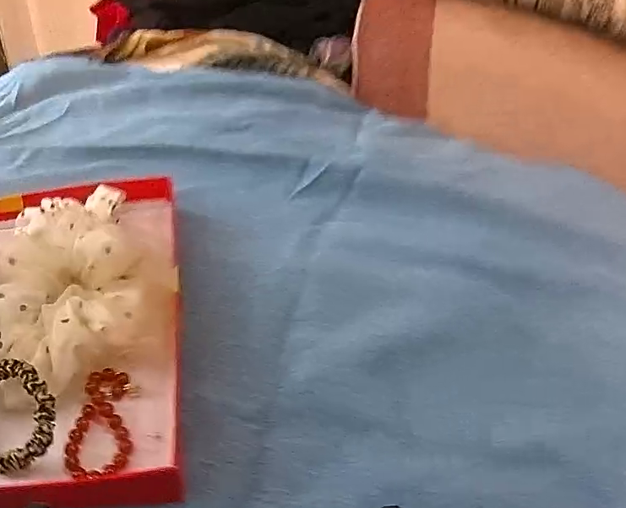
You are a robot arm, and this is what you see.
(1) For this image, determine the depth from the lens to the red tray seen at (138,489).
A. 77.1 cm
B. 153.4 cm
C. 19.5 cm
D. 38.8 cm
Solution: C
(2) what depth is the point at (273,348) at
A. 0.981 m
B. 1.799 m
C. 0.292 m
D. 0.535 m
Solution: C
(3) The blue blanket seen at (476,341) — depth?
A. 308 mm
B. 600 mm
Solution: A
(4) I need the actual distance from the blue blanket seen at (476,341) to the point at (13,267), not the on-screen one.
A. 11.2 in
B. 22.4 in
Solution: A
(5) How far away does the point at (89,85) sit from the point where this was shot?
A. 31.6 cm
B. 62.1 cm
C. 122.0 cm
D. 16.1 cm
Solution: B
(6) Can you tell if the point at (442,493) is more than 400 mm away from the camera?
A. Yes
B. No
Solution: B
